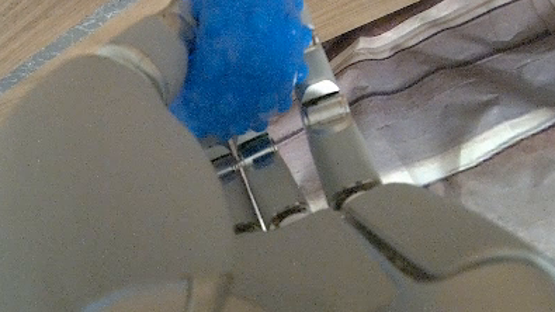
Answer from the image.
Pixel (507, 167) lies at roughly 41.6 cm from the camera.
In camera coordinates, pixel (467, 76) has a depth of 43.7 cm.
The estimated depth of pixel (368, 138) from the camera is 43.3 cm.
From the look of it, pixel (149, 6) is 26.3 cm from the camera.
The z-distance from the camera to pixel (302, 169) is 46.5 cm.
In this image, the depth of pixel (485, 83) is roughly 42.6 cm.
As the crow flies, pixel (485, 83) to pixel (467, 76) is 2.0 cm.
The range from the camera to pixel (62, 9) is 22.7 cm.
